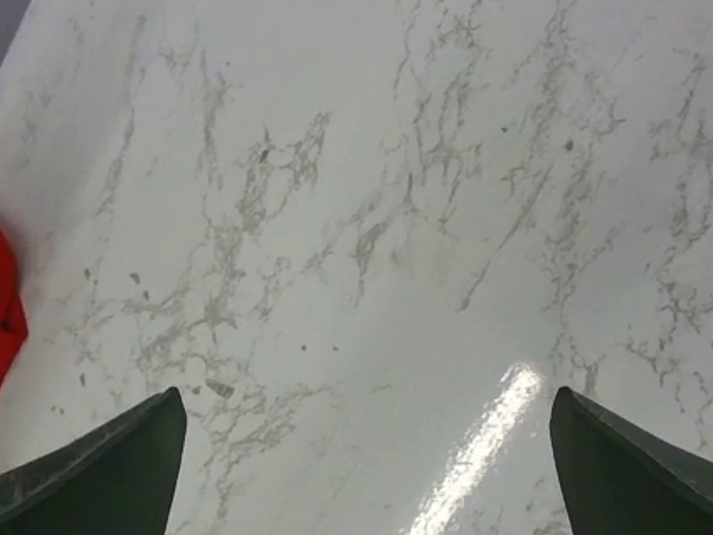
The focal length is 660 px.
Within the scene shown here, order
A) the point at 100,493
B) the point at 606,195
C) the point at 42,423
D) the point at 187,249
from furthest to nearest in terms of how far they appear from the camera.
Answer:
1. the point at 42,423
2. the point at 187,249
3. the point at 606,195
4. the point at 100,493

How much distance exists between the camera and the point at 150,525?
12.6 cm

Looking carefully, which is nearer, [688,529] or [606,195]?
[688,529]

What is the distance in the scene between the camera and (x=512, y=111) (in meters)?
0.348

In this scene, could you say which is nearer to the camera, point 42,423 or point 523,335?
point 523,335

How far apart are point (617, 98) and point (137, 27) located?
0.411 metres

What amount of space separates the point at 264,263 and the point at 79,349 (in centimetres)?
19.5

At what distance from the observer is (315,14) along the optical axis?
1.469ft

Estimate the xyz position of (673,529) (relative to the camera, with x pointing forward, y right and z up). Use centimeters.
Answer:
(8.8, 4.4, -3.7)

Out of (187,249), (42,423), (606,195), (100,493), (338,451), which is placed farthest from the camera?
(42,423)

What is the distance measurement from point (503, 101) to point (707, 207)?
0.119 m

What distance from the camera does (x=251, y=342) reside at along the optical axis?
1.361 ft

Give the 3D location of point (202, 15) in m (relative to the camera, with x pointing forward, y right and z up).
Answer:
(0.517, -0.116, 0.190)

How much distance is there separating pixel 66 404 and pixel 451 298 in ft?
1.101

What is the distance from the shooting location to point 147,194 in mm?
508

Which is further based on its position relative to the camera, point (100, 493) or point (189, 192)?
point (189, 192)

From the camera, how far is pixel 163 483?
13.5 centimetres

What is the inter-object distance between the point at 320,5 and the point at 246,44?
6.5 centimetres

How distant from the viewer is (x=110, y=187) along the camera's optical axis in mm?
536

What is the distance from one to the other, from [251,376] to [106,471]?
0.305 metres

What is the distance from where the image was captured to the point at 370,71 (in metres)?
0.409

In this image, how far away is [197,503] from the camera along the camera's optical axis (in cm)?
41.1

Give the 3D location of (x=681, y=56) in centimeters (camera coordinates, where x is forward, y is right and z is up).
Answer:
(30.5, 15.0, 9.7)
